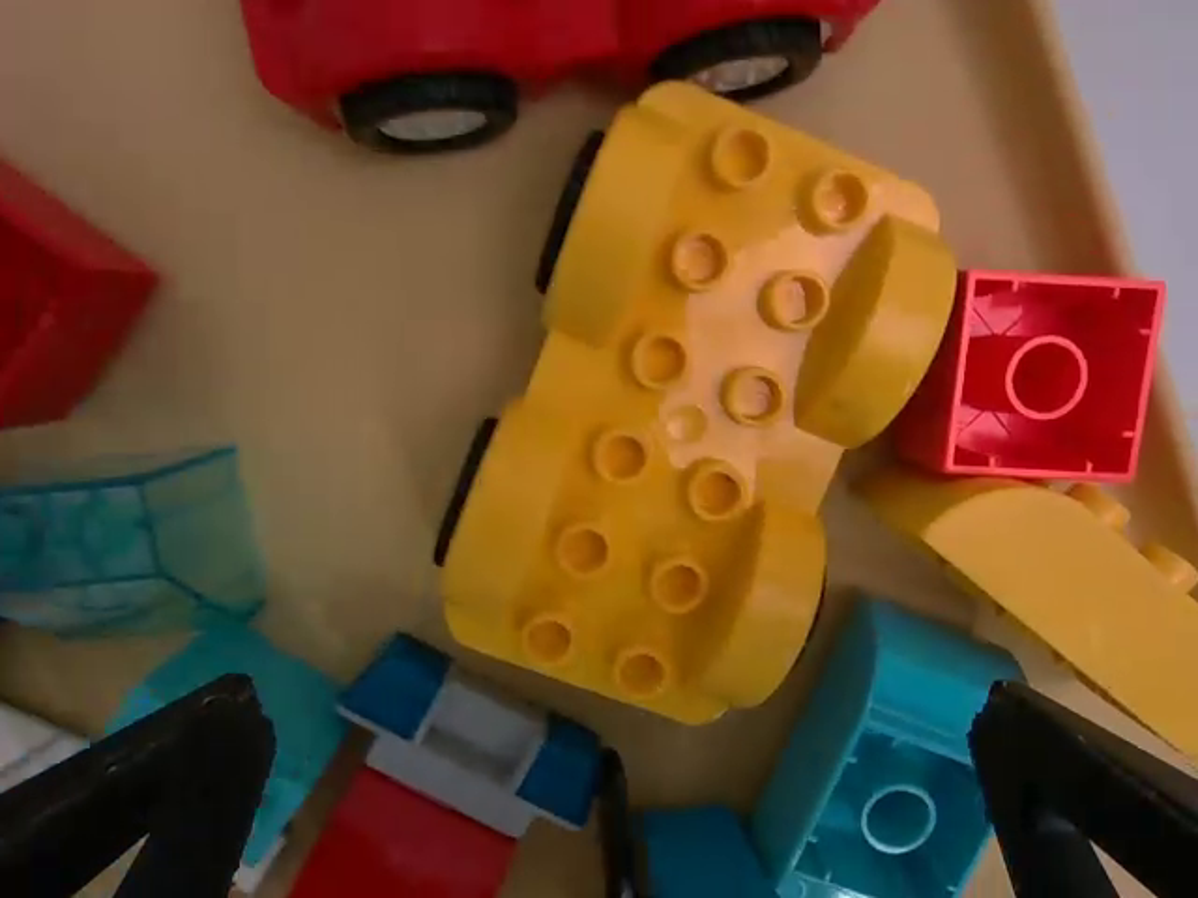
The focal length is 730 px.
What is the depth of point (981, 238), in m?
0.132
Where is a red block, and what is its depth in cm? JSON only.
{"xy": [1049, 384], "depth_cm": 11.9}
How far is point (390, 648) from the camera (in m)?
0.134
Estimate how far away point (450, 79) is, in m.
0.103
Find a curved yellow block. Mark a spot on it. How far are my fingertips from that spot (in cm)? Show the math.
Where the fingertips would meet: pixel (618, 721), depth ≈ 9.5 cm
Curved yellow block: pixel (1067, 582), depth ≈ 11.0 cm
Ahead = object depth - fingertip depth = 11.0 - 9.5 = 1.5 cm
Right of the fingertips ≈ 6.8 cm
Down from the fingertips ≈ -1.5 cm
Straight-line distance = √(ahead² + right² + down²) = √(1.5² + 6.8² + (-1.5)²) = 7.1 cm
